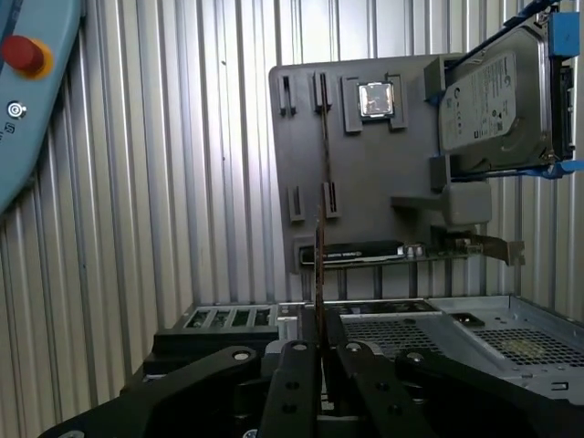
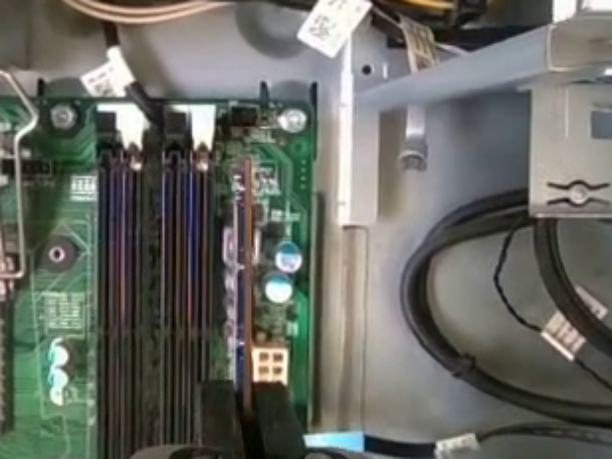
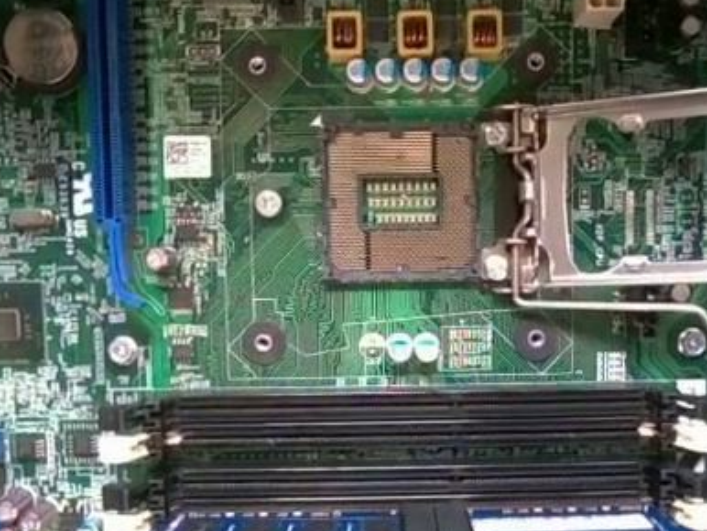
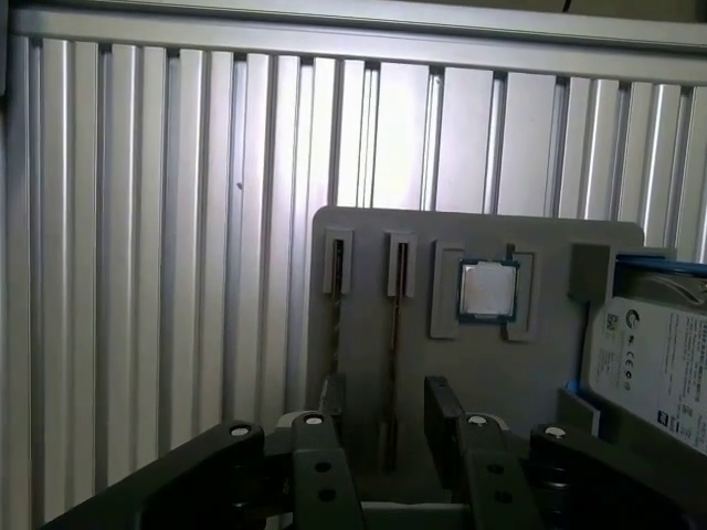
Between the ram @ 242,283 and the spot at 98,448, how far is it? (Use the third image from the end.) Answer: It's about 69 millimeters.
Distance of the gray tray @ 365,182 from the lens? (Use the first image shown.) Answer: The camera is 373 millimeters from the gray tray @ 365,182.
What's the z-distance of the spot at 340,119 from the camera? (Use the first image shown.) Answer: It's roughly 366 millimeters from the lens.
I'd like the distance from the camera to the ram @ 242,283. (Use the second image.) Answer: It's about 239 millimeters away.
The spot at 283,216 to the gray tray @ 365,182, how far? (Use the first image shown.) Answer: Close to 92 millimeters.
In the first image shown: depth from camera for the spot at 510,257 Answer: Roughly 266 millimeters from the viewpoint.
